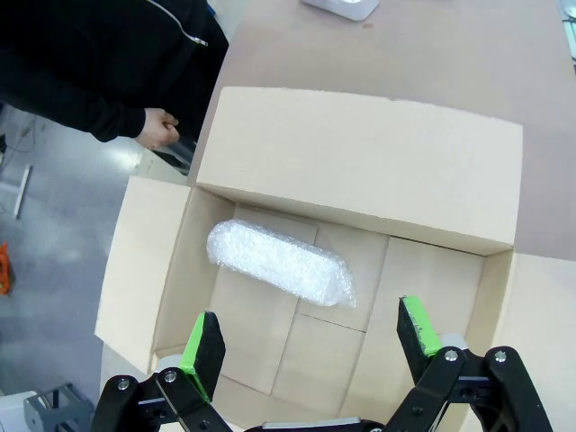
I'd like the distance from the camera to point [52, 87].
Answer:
It's 41.4 centimetres away.
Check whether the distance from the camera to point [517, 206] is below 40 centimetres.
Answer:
Yep.
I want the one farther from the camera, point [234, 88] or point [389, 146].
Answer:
Looks like point [234, 88].
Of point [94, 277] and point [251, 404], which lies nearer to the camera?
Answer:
Point [251, 404], I think.
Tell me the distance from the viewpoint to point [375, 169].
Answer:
Roughly 30.0 centimetres from the viewpoint.
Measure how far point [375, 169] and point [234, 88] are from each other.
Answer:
Approximately 19.1 centimetres.
